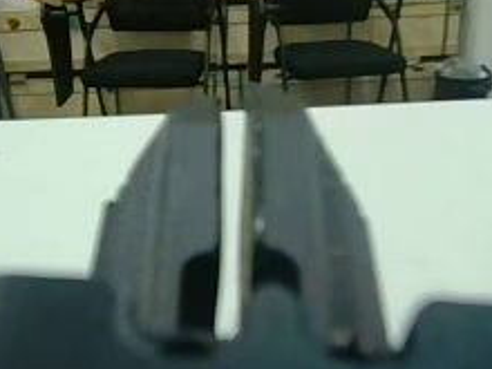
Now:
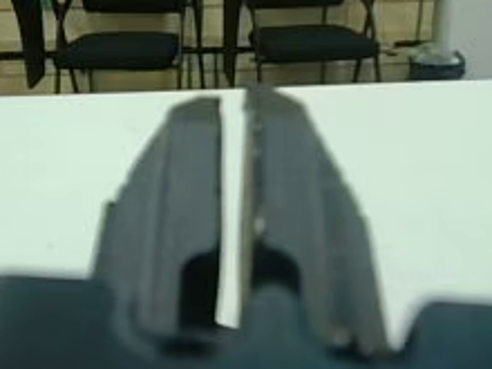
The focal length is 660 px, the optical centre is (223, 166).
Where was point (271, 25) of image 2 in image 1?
[296, 41]
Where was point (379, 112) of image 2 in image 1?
[423, 133]
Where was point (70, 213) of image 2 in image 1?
hidden
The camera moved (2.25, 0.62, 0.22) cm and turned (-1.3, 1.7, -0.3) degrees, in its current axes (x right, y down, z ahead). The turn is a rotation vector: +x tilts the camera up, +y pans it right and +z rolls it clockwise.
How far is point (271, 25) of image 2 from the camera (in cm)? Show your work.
Match in image 1: (296, 41)
Lens distortion: small
With the camera's turn undone = (296, 41) rotated by (1.3, -1.7, 0.3) degrees = (277, 26)
Disparity in x = 277 - 271 = 6 px, too small to triangulate
Depth ≈ 265.1 cm
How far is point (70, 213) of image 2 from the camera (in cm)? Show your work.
Match in image 1: hidden, so can't triangulate
Depth ≈ 43.6 cm
